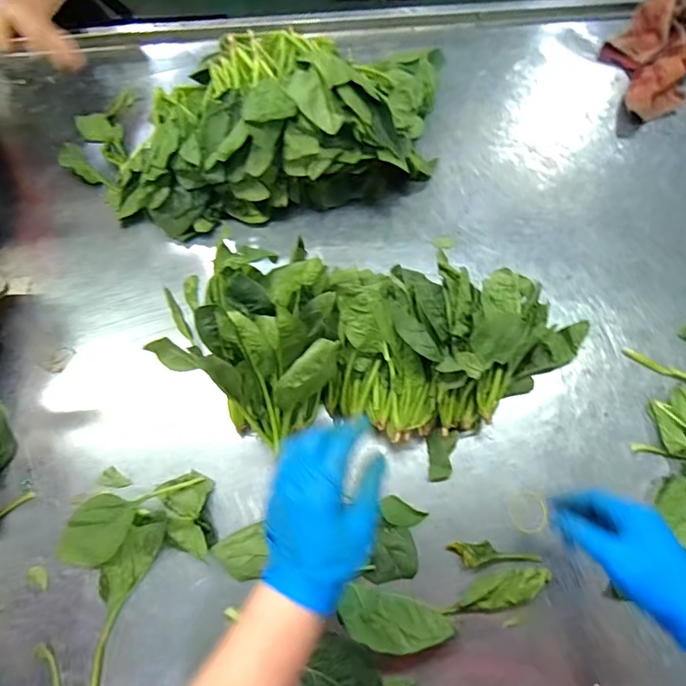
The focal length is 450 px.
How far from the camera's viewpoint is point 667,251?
64.8 centimetres

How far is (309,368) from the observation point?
427 mm

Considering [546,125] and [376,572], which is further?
[546,125]

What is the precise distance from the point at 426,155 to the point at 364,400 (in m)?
0.427

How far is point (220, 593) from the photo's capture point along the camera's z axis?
0.518m

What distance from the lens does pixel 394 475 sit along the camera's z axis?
1.763 feet

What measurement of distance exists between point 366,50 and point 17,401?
789mm

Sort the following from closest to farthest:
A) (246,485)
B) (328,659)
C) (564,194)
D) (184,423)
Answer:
(328,659)
(246,485)
(184,423)
(564,194)

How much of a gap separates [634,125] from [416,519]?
28.02 inches

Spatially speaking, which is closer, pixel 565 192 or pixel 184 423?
pixel 184 423

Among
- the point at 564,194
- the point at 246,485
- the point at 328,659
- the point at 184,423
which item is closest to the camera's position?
the point at 328,659

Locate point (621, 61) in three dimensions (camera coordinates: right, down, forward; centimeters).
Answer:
(47.7, -48.3, 76.9)

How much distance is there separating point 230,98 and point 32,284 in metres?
0.399

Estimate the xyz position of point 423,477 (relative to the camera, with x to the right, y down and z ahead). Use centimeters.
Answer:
(9.7, 16.2, 54.0)

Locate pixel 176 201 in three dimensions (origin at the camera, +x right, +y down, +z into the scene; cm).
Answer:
(-24.4, -20.8, 65.9)

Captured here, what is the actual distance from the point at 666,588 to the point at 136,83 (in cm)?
105.2

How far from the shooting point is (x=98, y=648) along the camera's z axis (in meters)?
0.486

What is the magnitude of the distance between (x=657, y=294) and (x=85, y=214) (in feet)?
2.976

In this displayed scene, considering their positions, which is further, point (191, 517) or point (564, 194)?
point (564, 194)

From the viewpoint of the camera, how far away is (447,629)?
462 millimetres

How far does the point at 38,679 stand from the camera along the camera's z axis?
18.73 inches

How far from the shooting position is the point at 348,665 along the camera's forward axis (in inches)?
18.56

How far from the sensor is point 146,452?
575 mm
